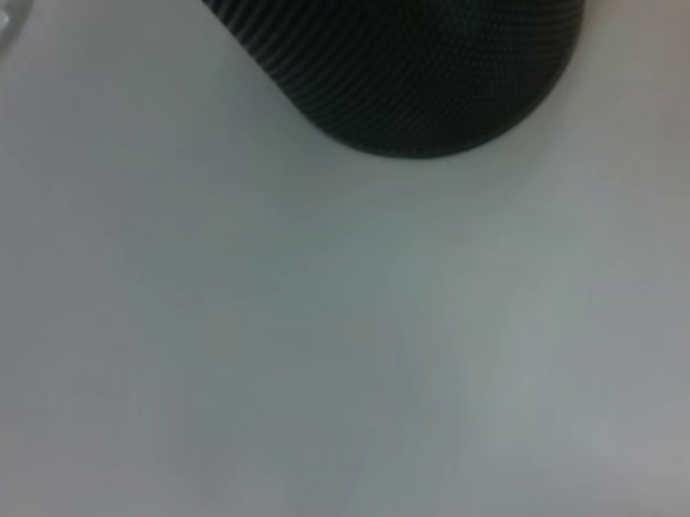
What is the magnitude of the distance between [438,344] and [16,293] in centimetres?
10.6

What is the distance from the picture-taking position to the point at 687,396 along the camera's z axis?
180 mm

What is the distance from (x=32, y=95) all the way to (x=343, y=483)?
4.95 inches

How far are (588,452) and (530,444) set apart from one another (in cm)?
1.2

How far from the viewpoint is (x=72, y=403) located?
213mm

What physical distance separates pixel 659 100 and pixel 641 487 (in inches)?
3.31

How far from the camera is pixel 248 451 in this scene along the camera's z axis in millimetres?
201

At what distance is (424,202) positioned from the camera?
200mm

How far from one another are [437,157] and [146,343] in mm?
82

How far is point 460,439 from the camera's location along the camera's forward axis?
0.623 feet

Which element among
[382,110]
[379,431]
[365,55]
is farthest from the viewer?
[379,431]

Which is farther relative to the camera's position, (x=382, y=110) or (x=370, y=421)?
(x=370, y=421)

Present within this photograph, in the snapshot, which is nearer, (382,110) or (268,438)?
(382,110)

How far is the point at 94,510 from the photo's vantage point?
20.8 centimetres

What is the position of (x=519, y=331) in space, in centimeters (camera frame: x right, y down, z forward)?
(3.8, 1.6, 19.0)

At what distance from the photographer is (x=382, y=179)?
203 mm

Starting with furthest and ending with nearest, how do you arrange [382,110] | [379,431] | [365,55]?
[379,431]
[382,110]
[365,55]

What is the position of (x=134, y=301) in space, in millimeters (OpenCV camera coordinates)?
(-50, 10, 214)

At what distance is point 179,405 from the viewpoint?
207mm

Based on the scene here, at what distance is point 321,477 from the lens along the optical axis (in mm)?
196

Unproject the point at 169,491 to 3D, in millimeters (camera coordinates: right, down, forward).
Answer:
(-40, 54, 204)

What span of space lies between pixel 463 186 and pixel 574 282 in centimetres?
3.3

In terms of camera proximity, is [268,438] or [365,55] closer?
[365,55]
